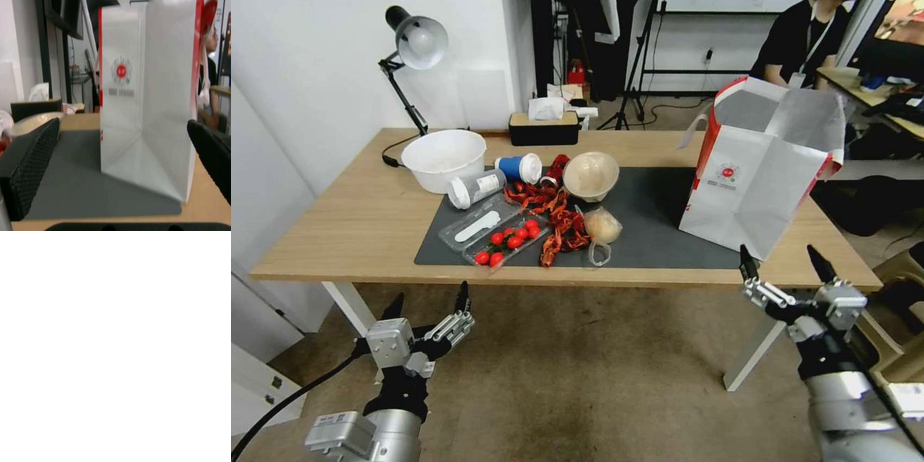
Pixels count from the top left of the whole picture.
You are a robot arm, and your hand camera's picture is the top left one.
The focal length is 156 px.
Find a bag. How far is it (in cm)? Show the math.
Location: (147, 96)
Edges: (102, 98), (195, 101)
Size in pixels = √((195 - 102)² + (101 - 98)²) = 93 px
Real size ≈ 18.0 cm
Distance = focal length · real size / size in pixels = 156 · 18.0 / 93 = 30.2 cm
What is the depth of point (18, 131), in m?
0.496
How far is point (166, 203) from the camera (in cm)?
28.9
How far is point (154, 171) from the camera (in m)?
0.312
